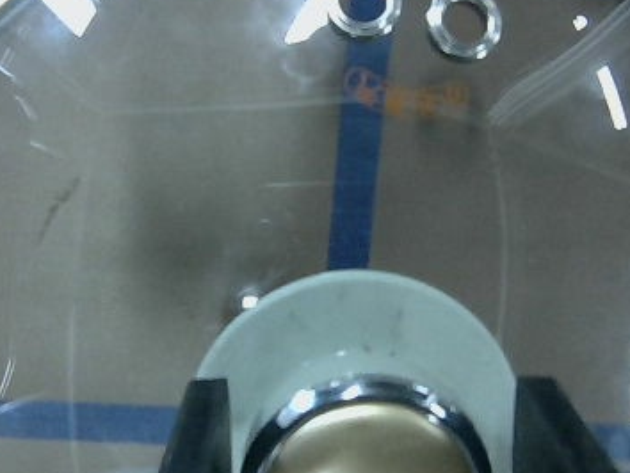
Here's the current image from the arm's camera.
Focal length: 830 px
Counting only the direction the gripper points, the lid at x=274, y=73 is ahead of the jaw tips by 4.6 cm.
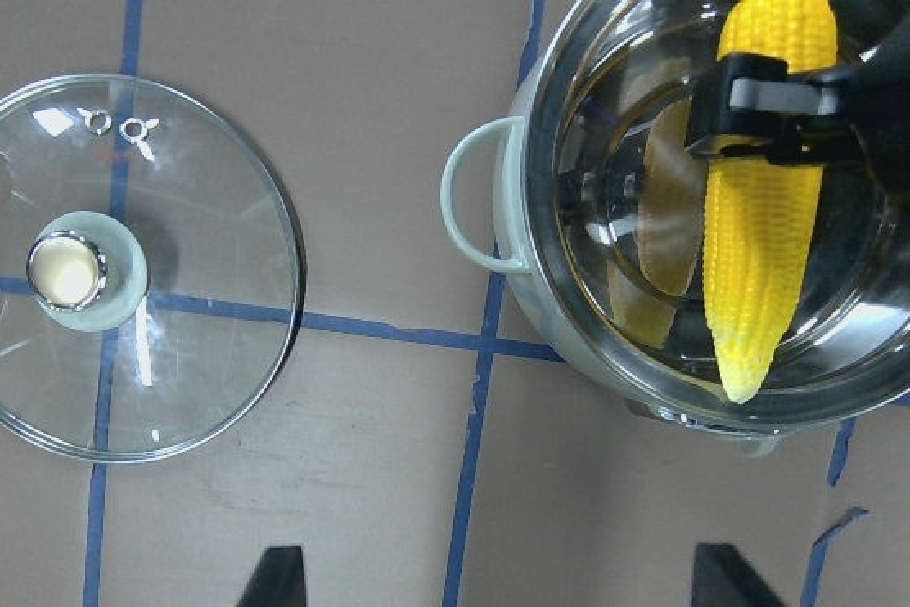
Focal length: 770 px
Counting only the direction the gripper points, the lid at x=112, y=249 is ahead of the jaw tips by 28.6 cm.
